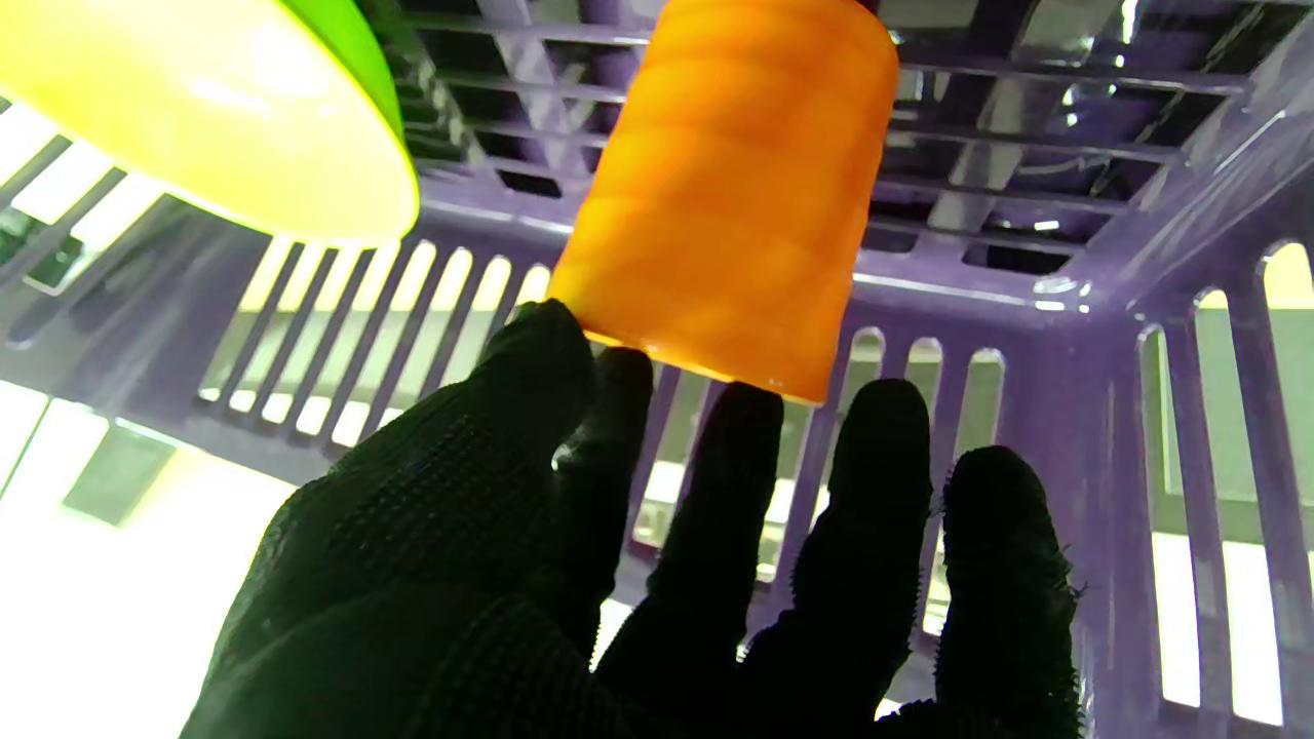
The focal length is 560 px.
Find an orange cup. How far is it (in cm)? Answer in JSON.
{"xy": [729, 195], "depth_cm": 11.5}
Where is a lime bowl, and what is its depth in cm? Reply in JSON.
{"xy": [206, 114], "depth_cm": 20.3}
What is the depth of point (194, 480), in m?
0.648
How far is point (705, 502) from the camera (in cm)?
13.2
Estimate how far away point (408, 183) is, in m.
0.166
